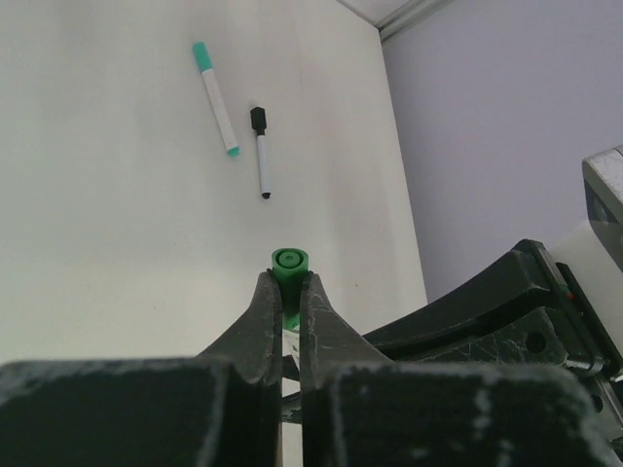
Q: what's the real distance the green pen cap at column 289, row 264 to the capped teal pen at column 216, row 96
A: 34 centimetres
Q: camera to the spot at column 555, row 224 distance pls
A: 59 centimetres
Q: From this vantage point, how far off is the black-capped pen at column 261, row 151?
A: 46 centimetres
